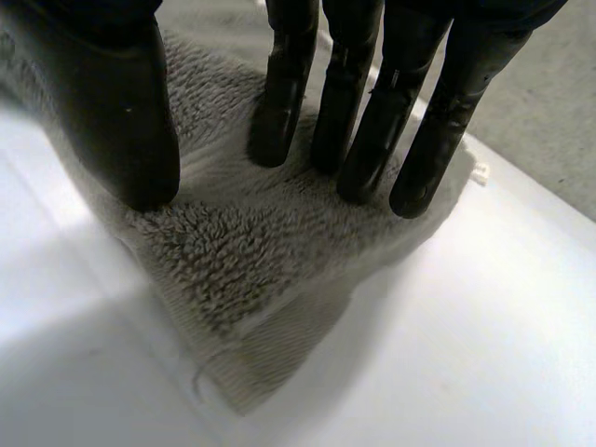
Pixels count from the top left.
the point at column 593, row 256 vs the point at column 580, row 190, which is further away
the point at column 580, row 190
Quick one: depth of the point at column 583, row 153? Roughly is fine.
~0.46 m
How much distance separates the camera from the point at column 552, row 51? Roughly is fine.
~0.45 m
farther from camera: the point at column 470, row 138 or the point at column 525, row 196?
the point at column 470, row 138
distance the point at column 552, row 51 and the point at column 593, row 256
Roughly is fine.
~0.26 m
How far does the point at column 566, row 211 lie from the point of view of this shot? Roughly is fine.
~0.46 m
